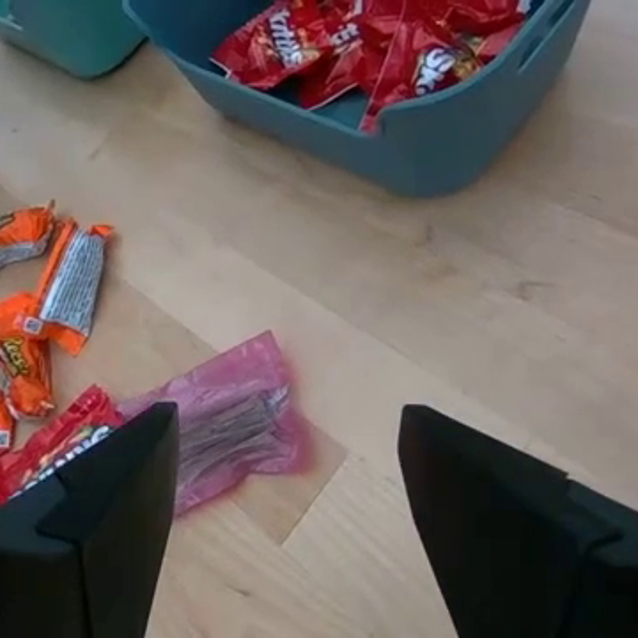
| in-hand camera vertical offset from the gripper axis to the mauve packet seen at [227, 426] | Down: 7.8 centimeters. |
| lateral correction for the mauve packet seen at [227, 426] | Left. |
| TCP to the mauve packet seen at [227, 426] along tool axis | 12.9 centimeters. |
